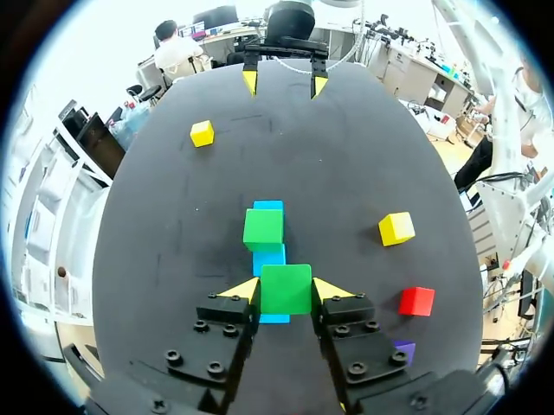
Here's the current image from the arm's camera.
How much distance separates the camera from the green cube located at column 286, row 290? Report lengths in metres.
0.099 metres
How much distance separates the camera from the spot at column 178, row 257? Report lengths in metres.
0.192 metres
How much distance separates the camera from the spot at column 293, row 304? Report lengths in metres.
0.094 metres
